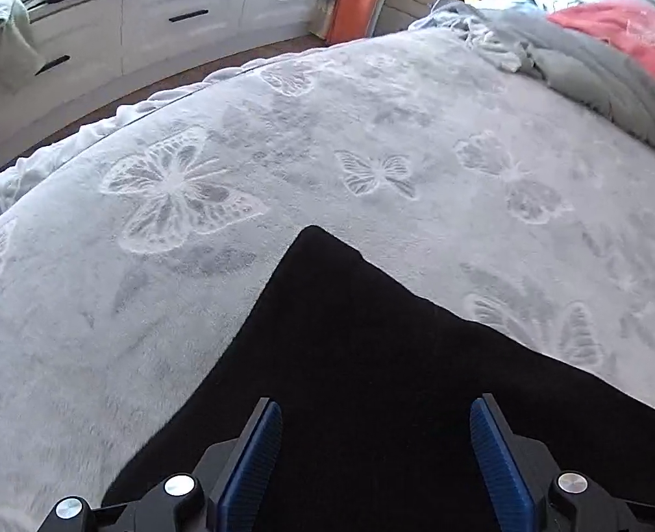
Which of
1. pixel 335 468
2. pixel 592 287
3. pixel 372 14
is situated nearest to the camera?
pixel 335 468

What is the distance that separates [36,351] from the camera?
155 millimetres

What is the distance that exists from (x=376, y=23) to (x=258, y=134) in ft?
4.908

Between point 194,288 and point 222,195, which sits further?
point 222,195

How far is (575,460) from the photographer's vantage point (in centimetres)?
14.9

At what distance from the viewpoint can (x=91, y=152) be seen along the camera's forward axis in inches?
9.94

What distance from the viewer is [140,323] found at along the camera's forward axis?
0.585ft

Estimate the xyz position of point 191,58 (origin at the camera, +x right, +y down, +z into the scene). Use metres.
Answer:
(-0.448, -0.665, 1.113)

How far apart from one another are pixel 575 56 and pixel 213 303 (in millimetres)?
839

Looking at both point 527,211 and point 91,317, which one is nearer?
point 91,317

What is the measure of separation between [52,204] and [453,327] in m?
0.251

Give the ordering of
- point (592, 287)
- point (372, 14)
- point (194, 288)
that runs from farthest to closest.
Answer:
point (372, 14)
point (592, 287)
point (194, 288)

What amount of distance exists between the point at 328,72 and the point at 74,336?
344 mm

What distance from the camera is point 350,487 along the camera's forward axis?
5.34 inches

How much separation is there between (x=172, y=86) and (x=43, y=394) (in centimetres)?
115.4

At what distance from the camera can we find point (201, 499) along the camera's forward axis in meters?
0.069

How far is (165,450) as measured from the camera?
131 mm

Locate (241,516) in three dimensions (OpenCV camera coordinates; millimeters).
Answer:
(-20, 53, 73)

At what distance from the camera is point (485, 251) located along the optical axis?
26.3 cm

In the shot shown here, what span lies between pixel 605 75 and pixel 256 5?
1087 mm

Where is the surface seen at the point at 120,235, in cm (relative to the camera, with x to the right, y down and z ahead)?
(-11.8, -2.0, 20.7)

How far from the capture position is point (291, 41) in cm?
141.3

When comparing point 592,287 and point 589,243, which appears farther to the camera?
point 589,243
